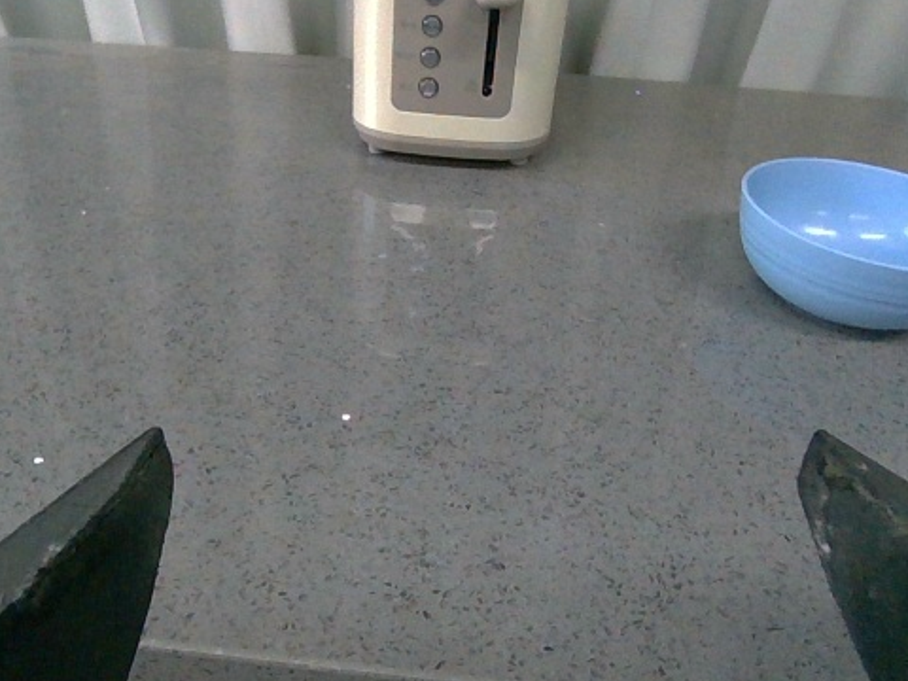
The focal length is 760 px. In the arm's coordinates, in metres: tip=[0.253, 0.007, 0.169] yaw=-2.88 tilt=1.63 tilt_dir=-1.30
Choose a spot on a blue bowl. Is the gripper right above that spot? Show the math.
Blue bowl: pixel (876, 239)
Going straight down, the gripper lands: below the image
Gap right in the image ≈ 0.272 m
Gap up in the image ≈ 0.331 m
Image right, in the arm's axes = (cos(yaw), sin(yaw)) = (cos(-2.88), sin(-2.88)) = (-0.966, -0.259)
Image up, in the arm's axes = (-sin(yaw), cos(yaw)) = (0.259, -0.966)
Move = gap right × image right + gap up × image up = 0.272 × (-0.966, -0.259) + 0.331 × (0.259, -0.966) = (-0.177, -0.390) m
New position = tip + move = (0.253, 0.007) + (-0.177, -0.390) = (0.076, -0.383) m
Distance to move = √((-0.177)² + (-0.390)²) = 0.428 m
Lined up (within 0.02 m)? 0.428 ≥ 0.02, so no
